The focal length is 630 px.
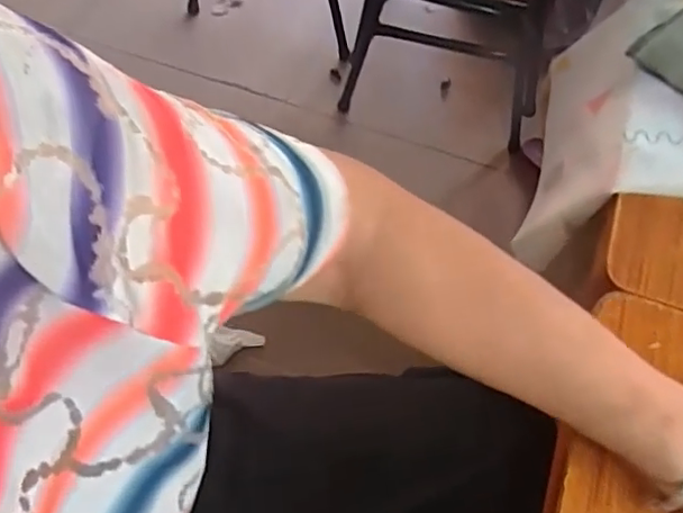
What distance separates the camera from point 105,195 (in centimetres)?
20.9

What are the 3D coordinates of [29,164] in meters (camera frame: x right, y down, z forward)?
(-0.088, -0.026, 0.184)

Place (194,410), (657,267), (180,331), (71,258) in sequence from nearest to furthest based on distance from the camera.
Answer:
(71,258) → (180,331) → (194,410) → (657,267)

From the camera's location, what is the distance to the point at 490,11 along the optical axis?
965mm

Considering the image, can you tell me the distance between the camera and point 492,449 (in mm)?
454

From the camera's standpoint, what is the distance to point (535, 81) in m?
1.055

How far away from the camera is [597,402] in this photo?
316 millimetres

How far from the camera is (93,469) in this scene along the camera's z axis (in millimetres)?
271

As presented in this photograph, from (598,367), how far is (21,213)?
267mm

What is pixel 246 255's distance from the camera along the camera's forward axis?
262mm

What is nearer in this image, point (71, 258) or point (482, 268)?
point (71, 258)

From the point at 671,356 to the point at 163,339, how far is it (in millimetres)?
319

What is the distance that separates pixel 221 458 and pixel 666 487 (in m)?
0.290

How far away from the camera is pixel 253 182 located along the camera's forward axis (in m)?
0.262

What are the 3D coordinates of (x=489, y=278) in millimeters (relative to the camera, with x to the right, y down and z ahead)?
(78, 11, 327)

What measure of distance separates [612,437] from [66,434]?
10.18 inches

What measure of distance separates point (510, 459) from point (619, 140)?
10.16 inches

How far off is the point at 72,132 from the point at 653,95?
0.451 m

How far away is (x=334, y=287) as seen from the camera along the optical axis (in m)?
0.344

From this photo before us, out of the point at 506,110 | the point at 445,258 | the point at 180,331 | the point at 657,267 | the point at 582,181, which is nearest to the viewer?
the point at 180,331

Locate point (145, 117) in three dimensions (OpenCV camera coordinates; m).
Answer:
(-0.069, -0.049, 0.226)

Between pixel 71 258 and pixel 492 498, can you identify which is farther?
pixel 492 498

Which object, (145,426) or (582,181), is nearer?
(145,426)
